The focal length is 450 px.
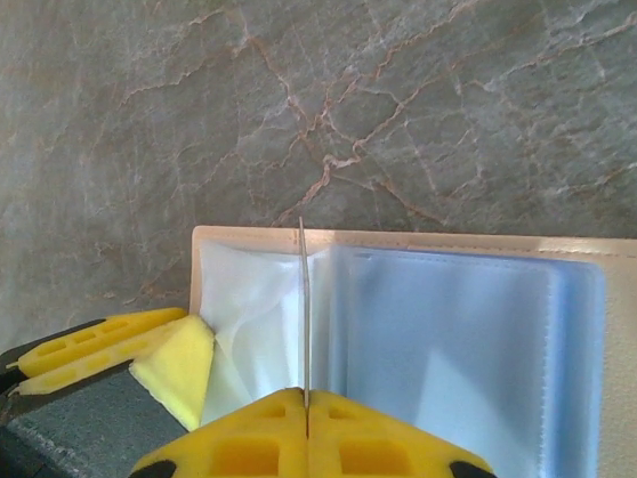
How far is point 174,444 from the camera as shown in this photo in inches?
2.70

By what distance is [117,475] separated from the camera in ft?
0.449

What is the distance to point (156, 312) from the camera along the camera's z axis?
0.183m

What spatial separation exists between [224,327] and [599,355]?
4.89 inches

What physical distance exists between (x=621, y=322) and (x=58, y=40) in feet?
1.116

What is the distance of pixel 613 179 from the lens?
0.094 metres

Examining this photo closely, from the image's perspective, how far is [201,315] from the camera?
0.183m

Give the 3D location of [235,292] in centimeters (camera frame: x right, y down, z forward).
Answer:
(-3.1, 2.0, 16.8)

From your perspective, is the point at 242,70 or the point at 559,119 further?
the point at 242,70

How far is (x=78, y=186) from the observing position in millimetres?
271

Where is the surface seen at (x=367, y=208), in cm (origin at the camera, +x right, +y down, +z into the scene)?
(1.4, -0.9, 13.4)

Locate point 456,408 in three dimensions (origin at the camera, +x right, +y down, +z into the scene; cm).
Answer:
(3.4, 4.3, 11.1)

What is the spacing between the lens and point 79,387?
0.432 feet

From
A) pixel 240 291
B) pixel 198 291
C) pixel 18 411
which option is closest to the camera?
pixel 18 411

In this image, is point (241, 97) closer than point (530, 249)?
No

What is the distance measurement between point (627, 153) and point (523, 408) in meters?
0.059

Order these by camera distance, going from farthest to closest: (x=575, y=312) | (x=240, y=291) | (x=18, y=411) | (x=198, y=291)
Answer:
(x=198, y=291), (x=240, y=291), (x=18, y=411), (x=575, y=312)

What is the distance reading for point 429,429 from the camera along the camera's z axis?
0.116 metres

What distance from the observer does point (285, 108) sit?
156 millimetres

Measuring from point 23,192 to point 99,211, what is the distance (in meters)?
0.137

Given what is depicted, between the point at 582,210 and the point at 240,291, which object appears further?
the point at 240,291

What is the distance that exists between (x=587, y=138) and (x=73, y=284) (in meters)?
0.283
